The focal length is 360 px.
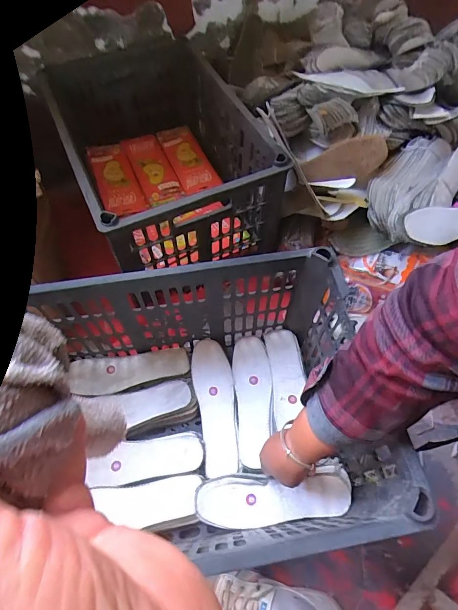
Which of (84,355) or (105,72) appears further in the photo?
(105,72)

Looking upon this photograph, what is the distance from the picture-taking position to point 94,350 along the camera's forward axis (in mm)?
638

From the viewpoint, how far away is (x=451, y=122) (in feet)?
2.293

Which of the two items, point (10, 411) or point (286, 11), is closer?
point (10, 411)

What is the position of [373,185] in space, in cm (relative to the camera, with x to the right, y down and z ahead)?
(28.4, -23.5, 70.3)

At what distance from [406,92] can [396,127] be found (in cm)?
7.2

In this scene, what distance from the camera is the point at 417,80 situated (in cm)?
72.3

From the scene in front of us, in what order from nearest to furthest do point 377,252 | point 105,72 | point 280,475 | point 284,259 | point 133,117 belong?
point 280,475 → point 284,259 → point 377,252 → point 105,72 → point 133,117

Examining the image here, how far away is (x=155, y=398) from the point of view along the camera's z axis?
62.2cm

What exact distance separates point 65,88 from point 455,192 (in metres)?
0.910

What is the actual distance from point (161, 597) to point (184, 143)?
3.299 feet

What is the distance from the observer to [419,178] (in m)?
0.695

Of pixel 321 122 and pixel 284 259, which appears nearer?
pixel 284 259

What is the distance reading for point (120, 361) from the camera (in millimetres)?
657

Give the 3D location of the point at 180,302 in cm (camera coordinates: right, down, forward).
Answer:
(-7.5, -0.4, 55.3)

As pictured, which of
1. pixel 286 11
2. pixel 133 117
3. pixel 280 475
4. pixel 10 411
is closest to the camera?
pixel 10 411

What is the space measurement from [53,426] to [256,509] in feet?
1.559

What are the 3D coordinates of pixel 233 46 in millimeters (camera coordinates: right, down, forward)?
(12, -757, 1042)

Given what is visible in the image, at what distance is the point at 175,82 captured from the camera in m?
0.898

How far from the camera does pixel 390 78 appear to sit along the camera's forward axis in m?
0.751

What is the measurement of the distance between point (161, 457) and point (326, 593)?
1.050 feet

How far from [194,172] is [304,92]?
1.019 ft

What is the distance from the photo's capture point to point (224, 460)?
0.584 meters
